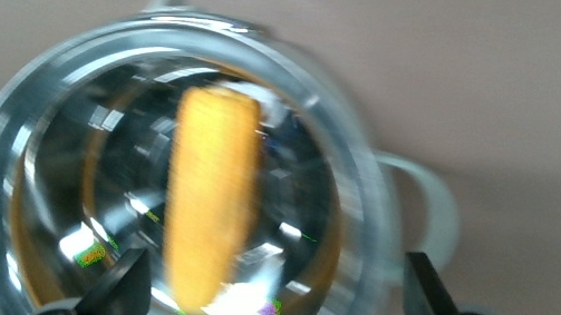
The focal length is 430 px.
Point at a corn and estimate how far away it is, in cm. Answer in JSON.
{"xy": [211, 209], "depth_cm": 28.5}
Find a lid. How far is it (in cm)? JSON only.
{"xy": [73, 165], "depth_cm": 28.8}
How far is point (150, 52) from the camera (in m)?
0.240
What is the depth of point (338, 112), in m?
0.222
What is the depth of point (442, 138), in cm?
35.1
